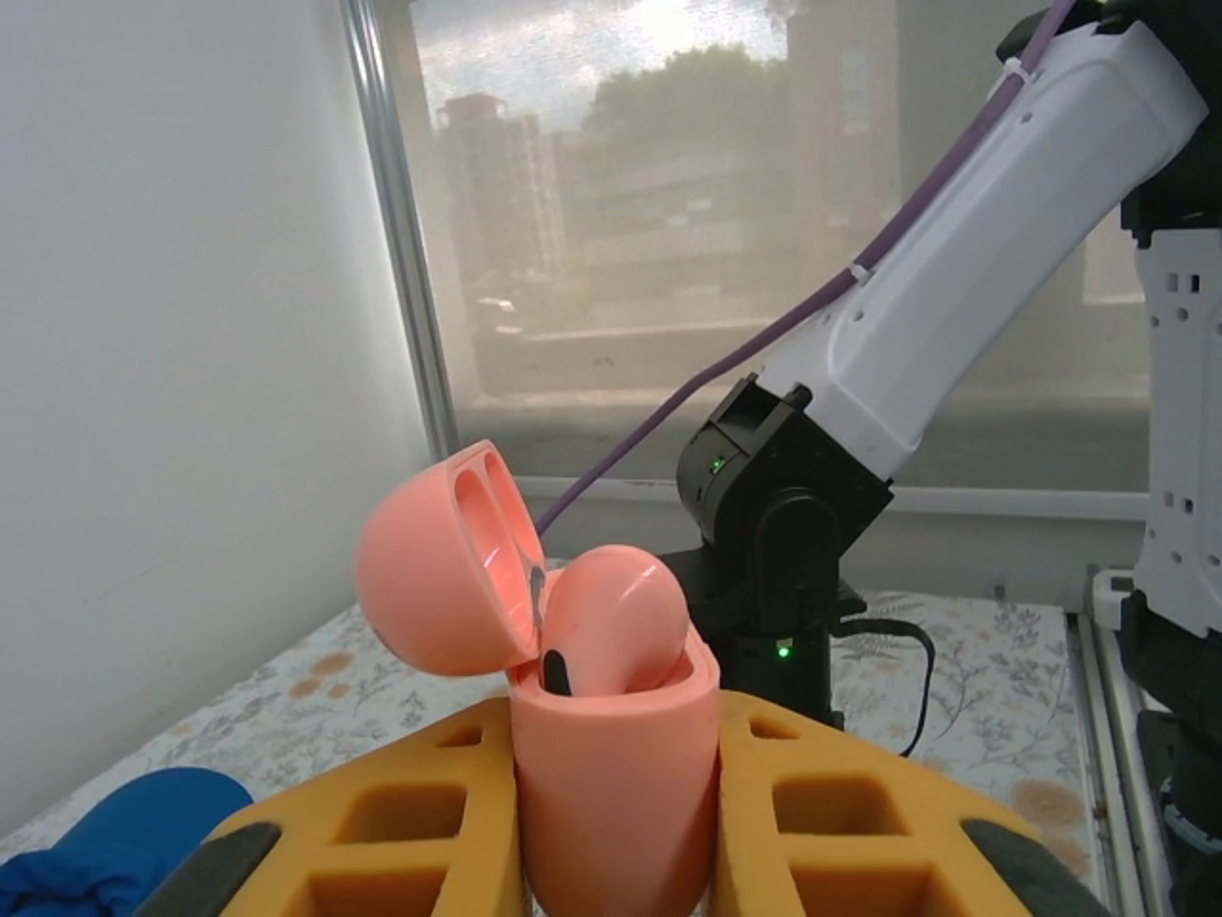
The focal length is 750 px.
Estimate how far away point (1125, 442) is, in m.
0.706
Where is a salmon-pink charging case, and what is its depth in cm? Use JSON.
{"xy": [617, 768], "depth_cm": 6.6}
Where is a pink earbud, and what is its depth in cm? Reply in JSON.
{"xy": [617, 621], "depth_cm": 7.4}
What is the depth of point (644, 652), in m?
0.074
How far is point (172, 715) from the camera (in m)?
0.706
